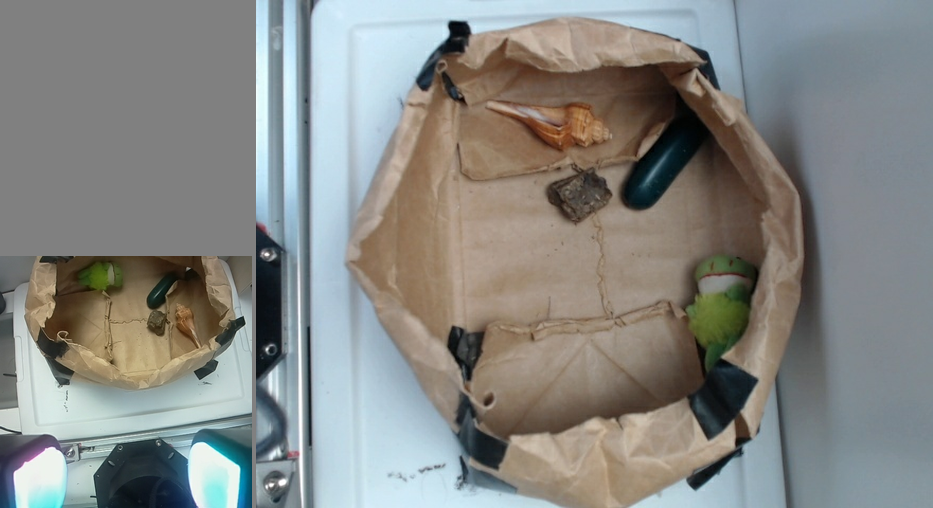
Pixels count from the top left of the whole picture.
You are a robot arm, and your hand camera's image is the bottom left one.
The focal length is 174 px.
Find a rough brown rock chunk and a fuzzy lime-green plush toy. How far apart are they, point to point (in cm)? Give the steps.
Rough brown rock chunk: at (157, 321), depth ≈ 27.3 cm
Fuzzy lime-green plush toy: at (100, 275), depth ≈ 26.7 cm
Gap across the image ≈ 11.7 cm
Depth gap = 27.3 - 26.7 = 0.6 cm
Total distance = √(gap across the image² + depth gap²) = √(11.7² + 0.6²) = 11.7 cm
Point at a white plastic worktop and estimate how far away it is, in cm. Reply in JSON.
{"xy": [134, 400], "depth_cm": 29.0}
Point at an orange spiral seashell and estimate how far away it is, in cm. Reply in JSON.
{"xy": [187, 323], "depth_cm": 27.8}
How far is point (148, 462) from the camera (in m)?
0.241
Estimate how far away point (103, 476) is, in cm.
26.0
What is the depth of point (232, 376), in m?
0.290
